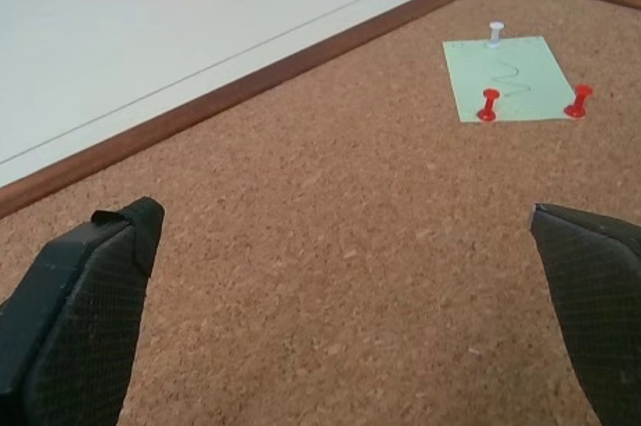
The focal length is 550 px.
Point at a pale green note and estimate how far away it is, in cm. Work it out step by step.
Pixel: (519, 68)
Endpoints: (452, 83), (564, 77)
Span in the image = sqrt((564 - 452)**2 + (83 - 77)**2) = 112 px
Physical span ~ 5.0 cm
Distance = focal length * physical span / span in the image = 550 * 5.0 / 112 = 24.6 cm
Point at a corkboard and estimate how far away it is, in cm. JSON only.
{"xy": [350, 340], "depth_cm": 15.3}
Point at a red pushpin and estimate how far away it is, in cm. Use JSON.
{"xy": [575, 109], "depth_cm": 22.0}
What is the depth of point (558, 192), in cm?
18.8
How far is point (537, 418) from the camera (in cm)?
13.0
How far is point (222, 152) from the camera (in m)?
0.23
